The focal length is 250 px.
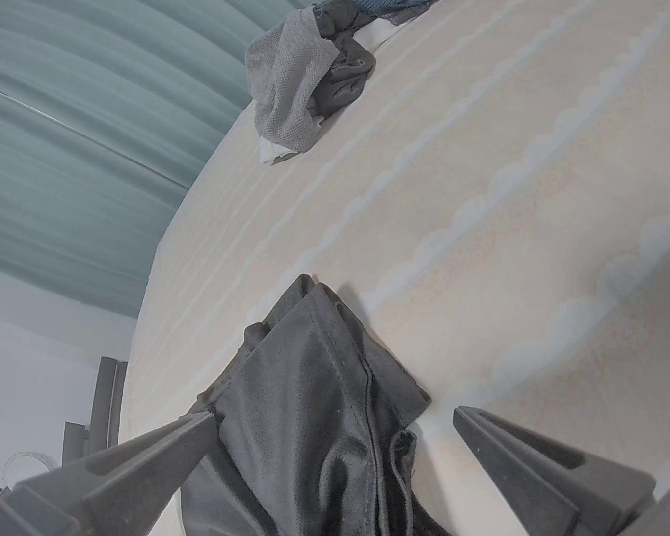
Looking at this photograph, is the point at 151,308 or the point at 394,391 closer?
the point at 394,391

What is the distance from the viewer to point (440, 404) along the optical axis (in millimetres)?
103

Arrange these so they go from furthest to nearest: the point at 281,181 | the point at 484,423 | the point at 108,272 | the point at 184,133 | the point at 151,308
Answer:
the point at 108,272
the point at 184,133
the point at 151,308
the point at 281,181
the point at 484,423

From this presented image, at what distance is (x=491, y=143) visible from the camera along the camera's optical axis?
13.6 cm

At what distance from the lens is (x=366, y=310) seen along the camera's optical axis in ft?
0.506

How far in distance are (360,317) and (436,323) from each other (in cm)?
4.9

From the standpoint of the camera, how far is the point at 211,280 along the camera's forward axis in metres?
0.368

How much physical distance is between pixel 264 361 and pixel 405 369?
96 mm

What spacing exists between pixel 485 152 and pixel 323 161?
6.66 inches

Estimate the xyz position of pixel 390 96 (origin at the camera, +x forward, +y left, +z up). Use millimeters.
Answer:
(230, -56, 173)

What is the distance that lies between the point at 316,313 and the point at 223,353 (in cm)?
17.2

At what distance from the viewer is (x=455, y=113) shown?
0.164m

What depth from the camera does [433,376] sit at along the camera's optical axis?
0.112 meters

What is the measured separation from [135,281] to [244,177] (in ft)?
6.655

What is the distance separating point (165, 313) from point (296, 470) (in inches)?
23.36

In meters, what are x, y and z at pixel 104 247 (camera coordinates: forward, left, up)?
(1.474, 1.704, 0.191)

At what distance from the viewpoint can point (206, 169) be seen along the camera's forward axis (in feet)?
3.404

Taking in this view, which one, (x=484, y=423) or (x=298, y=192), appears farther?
(x=298, y=192)

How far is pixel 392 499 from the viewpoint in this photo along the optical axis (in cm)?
8.4

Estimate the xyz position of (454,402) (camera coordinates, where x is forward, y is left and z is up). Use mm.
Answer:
(100, -55, -60)

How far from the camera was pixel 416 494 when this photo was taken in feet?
0.293

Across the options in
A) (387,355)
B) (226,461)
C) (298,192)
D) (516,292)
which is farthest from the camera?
(298,192)

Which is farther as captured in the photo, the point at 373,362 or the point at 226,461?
the point at 226,461
